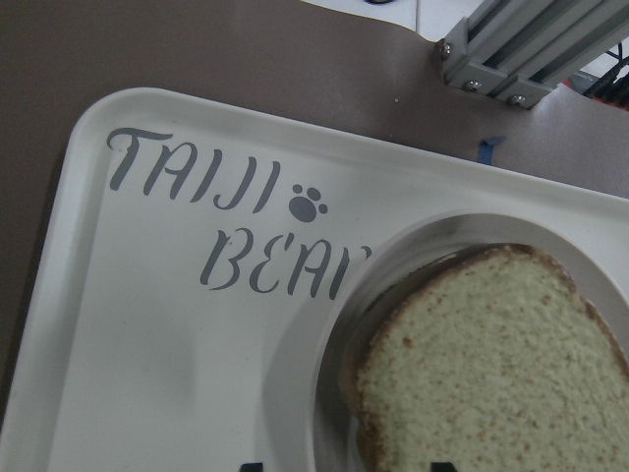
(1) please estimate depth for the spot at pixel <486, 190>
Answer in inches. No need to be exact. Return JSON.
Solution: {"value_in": 11}
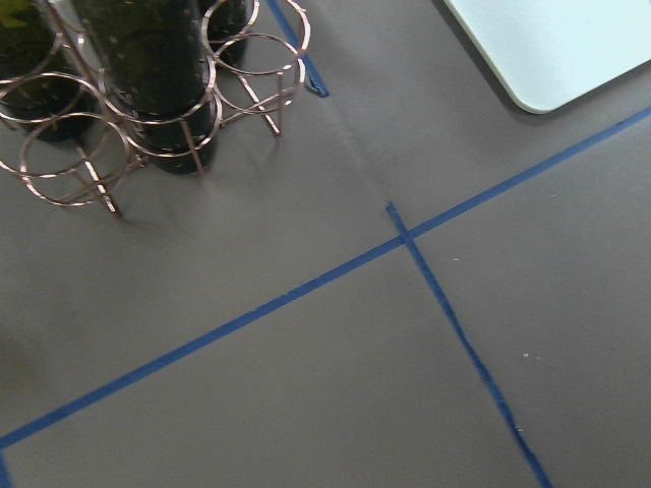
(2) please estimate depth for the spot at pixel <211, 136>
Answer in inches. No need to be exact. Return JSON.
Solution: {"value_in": 17}
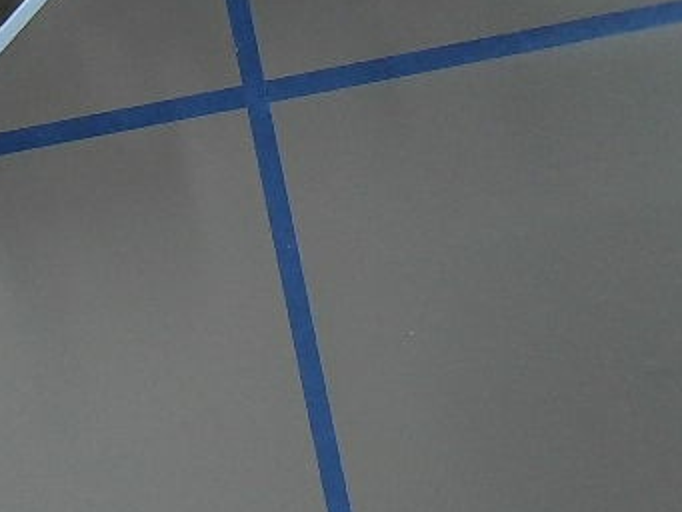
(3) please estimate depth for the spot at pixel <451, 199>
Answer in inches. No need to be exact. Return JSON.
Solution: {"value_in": 16}
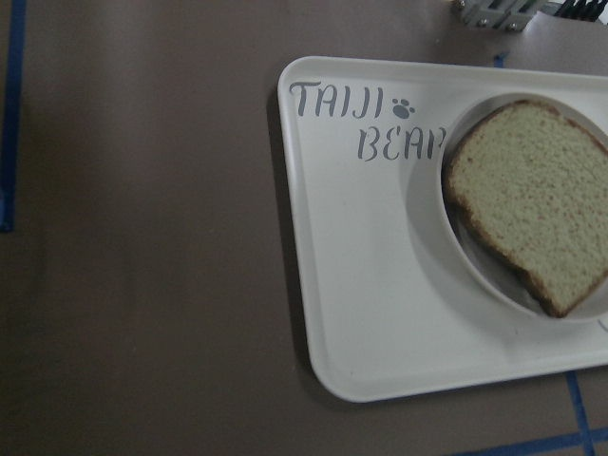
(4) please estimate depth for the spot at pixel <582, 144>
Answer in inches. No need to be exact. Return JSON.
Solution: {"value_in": 14}
